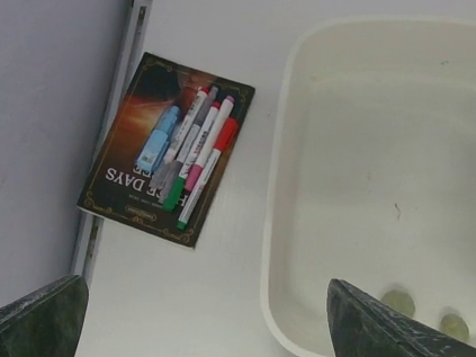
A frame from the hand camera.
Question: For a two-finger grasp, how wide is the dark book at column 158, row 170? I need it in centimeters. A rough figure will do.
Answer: 15 centimeters, roughly.

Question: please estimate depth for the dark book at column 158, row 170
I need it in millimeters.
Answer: 517 millimeters or so.

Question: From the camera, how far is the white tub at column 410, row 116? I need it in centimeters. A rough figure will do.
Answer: 51 centimeters, roughly.

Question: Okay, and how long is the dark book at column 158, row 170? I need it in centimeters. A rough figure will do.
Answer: Looks like 21 centimeters.

